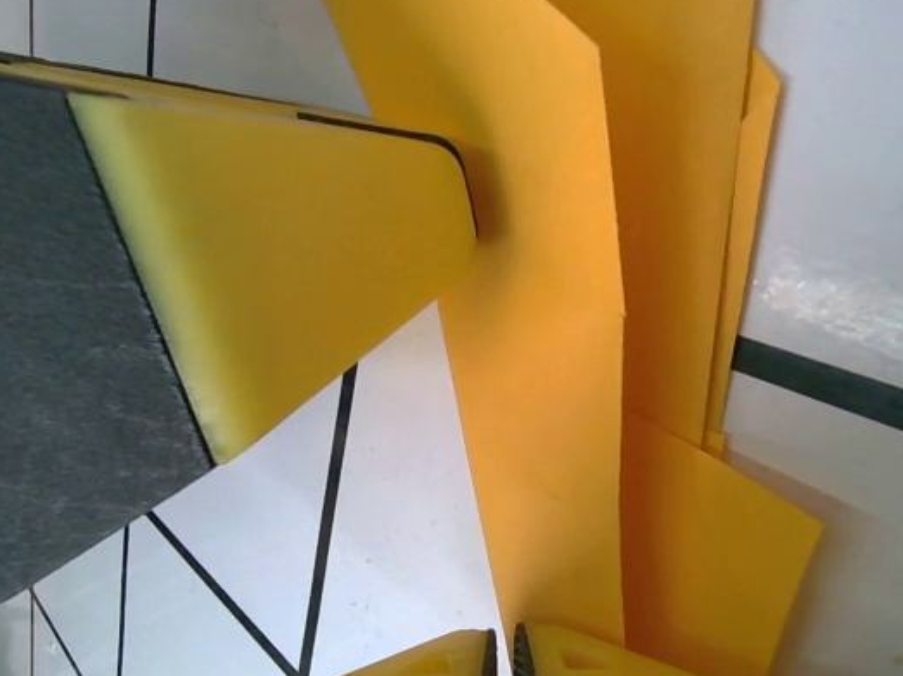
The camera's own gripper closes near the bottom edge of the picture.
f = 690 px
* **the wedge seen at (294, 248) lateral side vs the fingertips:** left
